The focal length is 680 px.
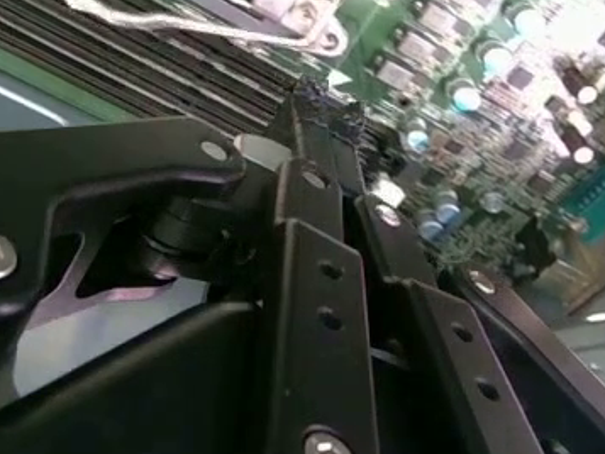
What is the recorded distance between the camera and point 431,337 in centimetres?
9.2

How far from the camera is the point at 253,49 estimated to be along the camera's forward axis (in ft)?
0.675

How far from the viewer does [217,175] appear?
10.7 cm

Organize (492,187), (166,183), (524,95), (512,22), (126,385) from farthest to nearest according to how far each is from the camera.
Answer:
(492,187) > (524,95) > (512,22) > (166,183) > (126,385)

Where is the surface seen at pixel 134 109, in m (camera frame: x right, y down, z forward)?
(-0.055, -0.039, 0.216)

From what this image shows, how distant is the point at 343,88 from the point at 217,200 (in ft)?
0.379

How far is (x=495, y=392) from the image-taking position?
0.087m

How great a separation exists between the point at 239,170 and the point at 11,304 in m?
0.051

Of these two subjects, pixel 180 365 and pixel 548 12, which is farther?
pixel 548 12

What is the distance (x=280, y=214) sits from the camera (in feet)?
0.343

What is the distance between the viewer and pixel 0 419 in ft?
0.201

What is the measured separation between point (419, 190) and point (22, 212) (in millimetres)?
177

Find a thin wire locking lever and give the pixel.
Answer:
[163,22]

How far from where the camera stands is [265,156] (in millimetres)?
129

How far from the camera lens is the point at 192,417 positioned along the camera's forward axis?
0.232 ft

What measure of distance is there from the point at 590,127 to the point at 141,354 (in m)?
0.192

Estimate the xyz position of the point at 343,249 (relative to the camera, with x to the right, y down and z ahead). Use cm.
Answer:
(0.6, 0.3, 10.0)

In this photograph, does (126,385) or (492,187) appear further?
(492,187)
